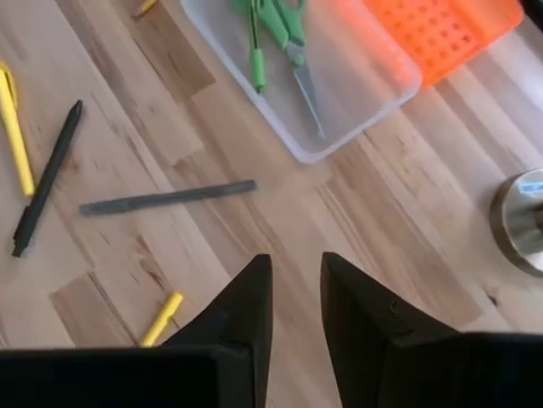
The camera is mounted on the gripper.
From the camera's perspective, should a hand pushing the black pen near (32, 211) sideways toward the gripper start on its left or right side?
Left.
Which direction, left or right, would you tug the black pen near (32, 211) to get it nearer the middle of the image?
Right.
